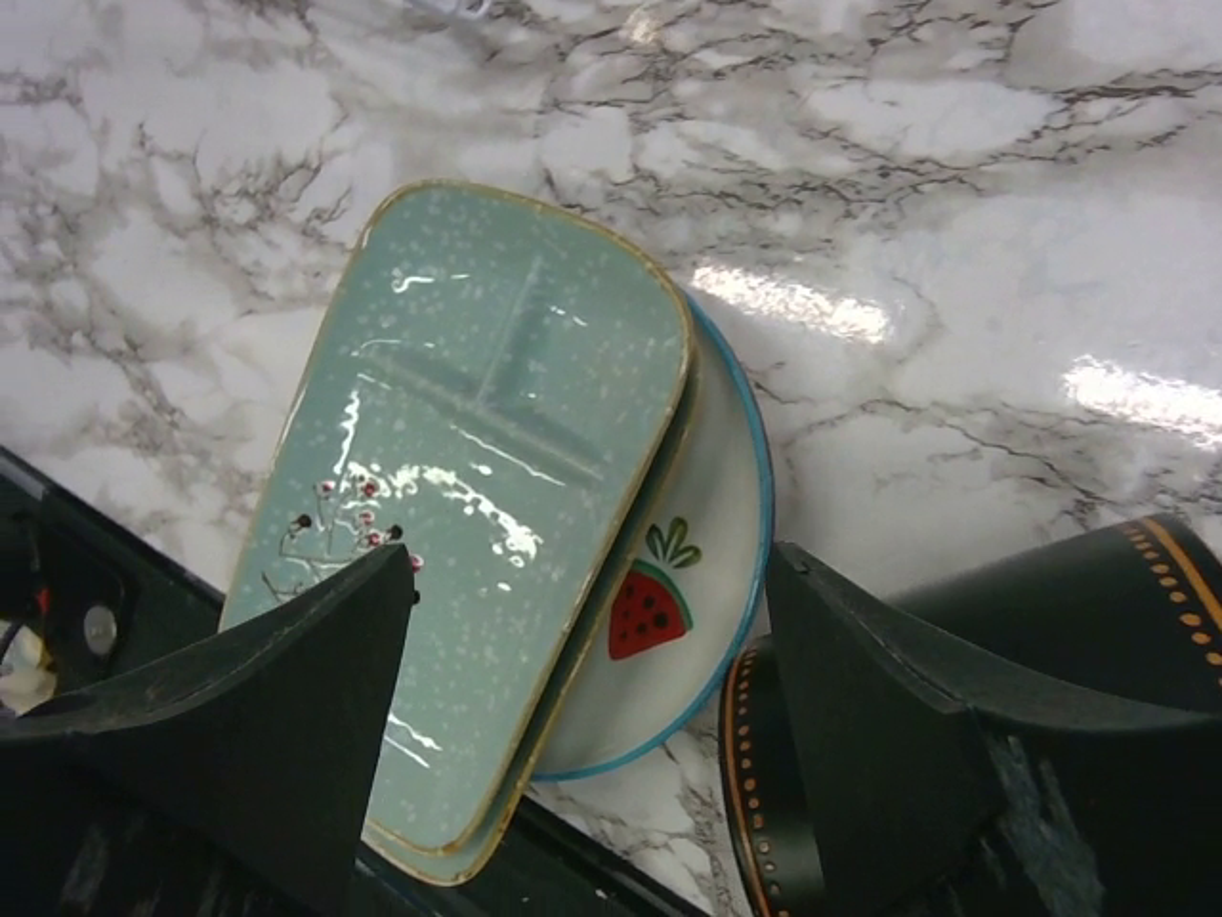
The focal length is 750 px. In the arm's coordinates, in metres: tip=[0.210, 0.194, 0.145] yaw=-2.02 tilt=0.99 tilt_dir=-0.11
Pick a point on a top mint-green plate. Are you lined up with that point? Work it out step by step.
Top mint-green plate: pixel (482, 415)
Spot straight below the gripper: (747, 530)
Gap right in the image ≈ -0.085 m
Gap up in the image ≈ 0.040 m
Image right, in the arm's axes = (cos(yaw), sin(yaw)) = (cos(-2.02), sin(-2.02)) = (-0.434, -0.901)
Image up, in the arm's axes = (-sin(yaw), cos(yaw)) = (0.901, -0.434)
Move = gap right · image right + gap up · image up = -0.085 · (-0.434, -0.901) + 0.040 · (0.901, -0.434) = (0.073, 0.059) m
Target = tip + move = (0.210, 0.194) + (0.073, 0.059) = (0.283, 0.253) m
Length of the move = √(0.073² + 0.059²) = 0.094 m
Lined up (within 0.02 m)? 0.094 ≥ 0.02, so no
